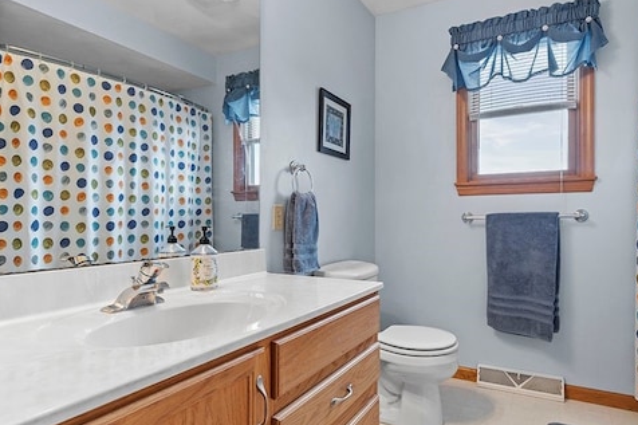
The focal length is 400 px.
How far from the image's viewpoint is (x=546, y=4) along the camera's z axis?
2.21m

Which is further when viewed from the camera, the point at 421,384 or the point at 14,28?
the point at 421,384

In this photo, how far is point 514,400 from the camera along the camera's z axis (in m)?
2.15

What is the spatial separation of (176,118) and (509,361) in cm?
219

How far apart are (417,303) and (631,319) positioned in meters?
1.17

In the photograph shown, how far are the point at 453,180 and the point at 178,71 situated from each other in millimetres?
1710

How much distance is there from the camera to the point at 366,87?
2648 mm

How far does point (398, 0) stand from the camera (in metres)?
2.55

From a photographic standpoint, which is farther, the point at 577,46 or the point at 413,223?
the point at 413,223

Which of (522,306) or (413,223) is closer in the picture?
(522,306)

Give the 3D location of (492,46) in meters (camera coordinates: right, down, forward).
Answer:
(1.02, -0.97, 2.29)

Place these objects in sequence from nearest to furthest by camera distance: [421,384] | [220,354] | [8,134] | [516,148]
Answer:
[220,354] → [8,134] → [421,384] → [516,148]

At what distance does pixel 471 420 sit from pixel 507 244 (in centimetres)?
96

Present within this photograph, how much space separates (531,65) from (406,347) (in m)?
1.71

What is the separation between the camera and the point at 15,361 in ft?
2.31

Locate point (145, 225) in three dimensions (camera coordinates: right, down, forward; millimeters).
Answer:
(-535, 43, 1311)

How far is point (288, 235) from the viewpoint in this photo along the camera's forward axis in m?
1.84

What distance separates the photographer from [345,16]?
240cm

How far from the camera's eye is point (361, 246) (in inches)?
101

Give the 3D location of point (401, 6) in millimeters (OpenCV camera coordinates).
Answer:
(546, -1345, 2612)

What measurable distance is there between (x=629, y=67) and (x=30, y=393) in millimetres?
2680

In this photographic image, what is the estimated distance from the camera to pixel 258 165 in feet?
5.65

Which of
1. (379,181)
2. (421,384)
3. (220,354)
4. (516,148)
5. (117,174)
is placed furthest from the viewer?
(379,181)
